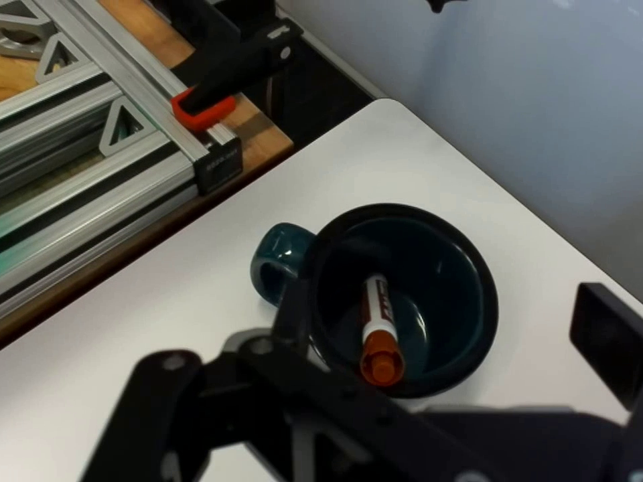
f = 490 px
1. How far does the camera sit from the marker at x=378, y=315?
around 10 in
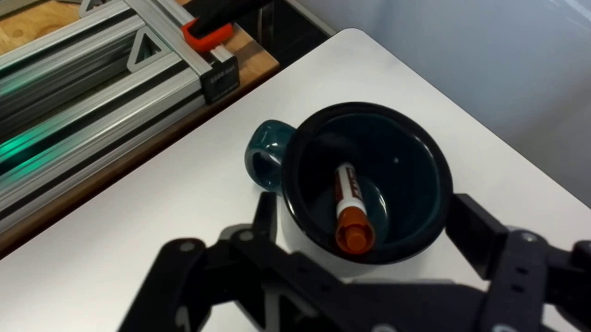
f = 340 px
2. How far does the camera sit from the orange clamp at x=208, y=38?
around 11 in
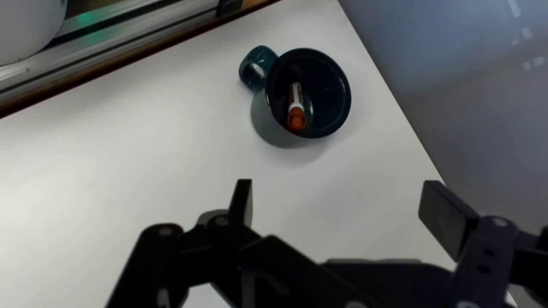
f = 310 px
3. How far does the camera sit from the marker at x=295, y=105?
around 13 in
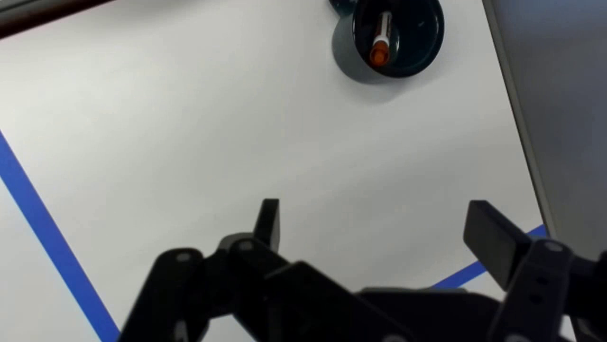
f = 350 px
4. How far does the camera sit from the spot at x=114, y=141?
around 16 in
